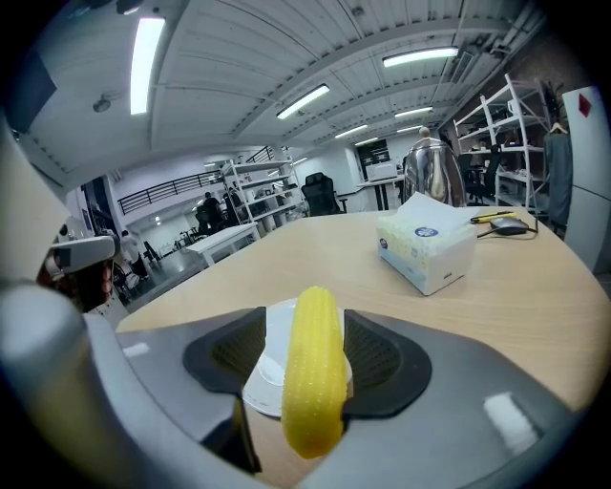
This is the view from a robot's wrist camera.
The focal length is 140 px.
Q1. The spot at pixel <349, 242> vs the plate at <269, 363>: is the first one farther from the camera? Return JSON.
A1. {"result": true}

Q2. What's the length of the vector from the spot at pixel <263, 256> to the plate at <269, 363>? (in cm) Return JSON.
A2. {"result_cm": 38.1}

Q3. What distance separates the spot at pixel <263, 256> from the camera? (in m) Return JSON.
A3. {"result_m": 0.480}

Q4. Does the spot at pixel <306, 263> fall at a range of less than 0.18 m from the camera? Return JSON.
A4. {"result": false}

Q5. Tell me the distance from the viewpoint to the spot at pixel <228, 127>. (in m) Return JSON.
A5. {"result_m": 2.626}

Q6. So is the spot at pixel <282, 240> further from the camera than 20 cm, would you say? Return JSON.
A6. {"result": true}

